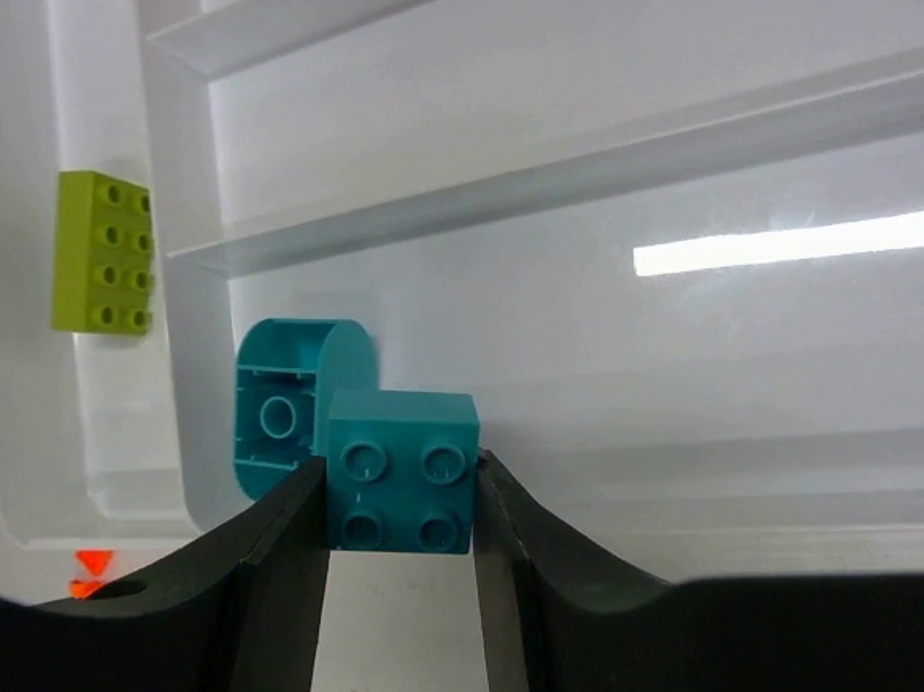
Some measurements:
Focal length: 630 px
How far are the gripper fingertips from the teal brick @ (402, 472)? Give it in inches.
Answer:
~0.7 inches
